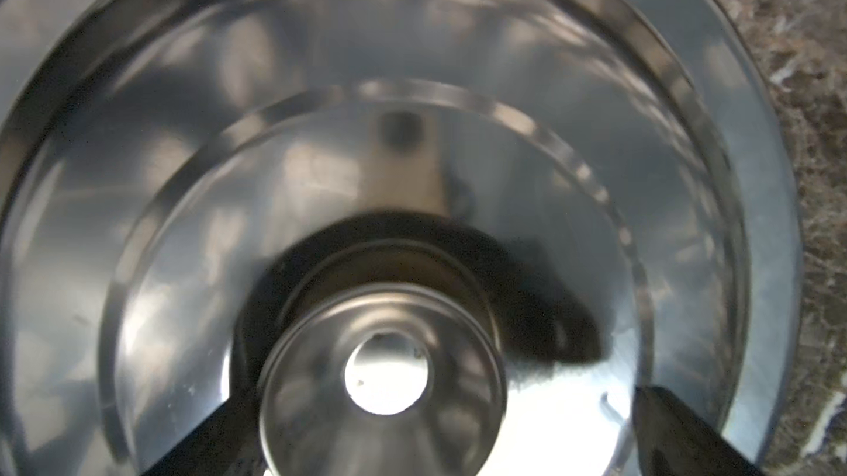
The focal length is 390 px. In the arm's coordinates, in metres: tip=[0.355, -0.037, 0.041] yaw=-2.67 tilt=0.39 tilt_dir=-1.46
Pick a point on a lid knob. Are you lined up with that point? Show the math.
Lid knob: pixel (384, 441)
Spot straight below the gripper: (449, 397)
Offset right in the picture: about -0.016 m
Offset up in the picture: about -0.010 m
Picture right, in the arm's axes = (cos(yaw), sin(yaw)) = (cos(-2.67), sin(-2.67)) = (-0.891, -0.454)
Picture up, in the arm's axes = (-sin(yaw), cos(yaw)) = (0.454, -0.891)
Move = offset right * picture right + offset up * picture up = -0.016 * (-0.891, -0.454) + (-0.010) * (0.454, -0.891) = (0.010, 0.016) m
Target = tip + move = (0.355, -0.037) + (0.010, 0.016) = (0.365, -0.021) m
Distance to move = sqrt(0.010^2 + 0.016^2) = 0.019 m
Lined up (within 0.02 m)? 0.019 < 0.02, so yes
